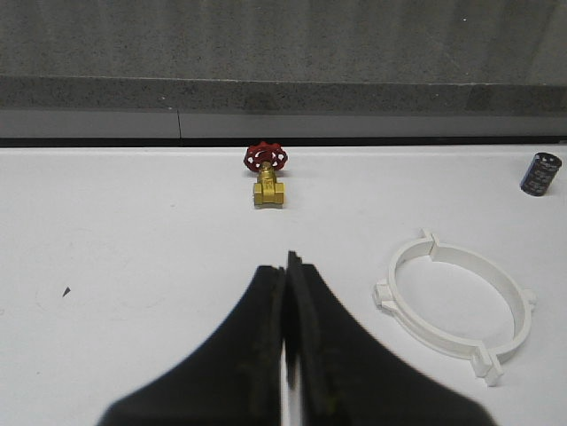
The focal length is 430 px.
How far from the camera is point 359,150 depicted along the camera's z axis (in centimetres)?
59.2

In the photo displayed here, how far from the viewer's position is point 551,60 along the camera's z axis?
61.5cm

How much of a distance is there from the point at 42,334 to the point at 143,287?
8.6 cm

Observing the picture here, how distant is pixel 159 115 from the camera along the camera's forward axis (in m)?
0.553

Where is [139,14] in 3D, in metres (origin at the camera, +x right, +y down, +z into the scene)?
(-0.223, -0.274, 0.673)

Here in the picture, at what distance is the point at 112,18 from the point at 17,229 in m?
0.362

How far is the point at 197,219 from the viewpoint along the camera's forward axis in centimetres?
47.0

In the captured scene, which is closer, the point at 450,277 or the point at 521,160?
the point at 450,277

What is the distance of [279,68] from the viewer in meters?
0.548

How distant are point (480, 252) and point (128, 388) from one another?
356mm

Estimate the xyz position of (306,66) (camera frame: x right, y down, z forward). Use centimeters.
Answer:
(2.9, -16.3, 56.0)

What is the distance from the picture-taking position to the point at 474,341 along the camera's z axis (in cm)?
35.4

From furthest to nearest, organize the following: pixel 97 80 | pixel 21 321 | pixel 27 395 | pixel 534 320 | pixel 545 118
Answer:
pixel 545 118
pixel 97 80
pixel 534 320
pixel 21 321
pixel 27 395

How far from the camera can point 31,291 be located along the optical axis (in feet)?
1.273

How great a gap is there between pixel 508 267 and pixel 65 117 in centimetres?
53.6

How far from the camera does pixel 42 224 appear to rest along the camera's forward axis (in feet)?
1.485

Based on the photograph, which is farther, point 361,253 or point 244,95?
point 244,95

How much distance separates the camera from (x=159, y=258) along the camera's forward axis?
1.395 feet

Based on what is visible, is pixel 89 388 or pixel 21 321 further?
pixel 21 321

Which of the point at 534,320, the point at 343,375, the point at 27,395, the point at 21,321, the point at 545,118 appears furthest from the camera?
the point at 545,118

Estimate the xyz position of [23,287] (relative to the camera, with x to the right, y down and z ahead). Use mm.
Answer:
(-233, 84, 391)

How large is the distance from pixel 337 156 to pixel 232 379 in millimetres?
523

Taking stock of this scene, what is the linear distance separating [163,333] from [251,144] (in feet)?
0.984
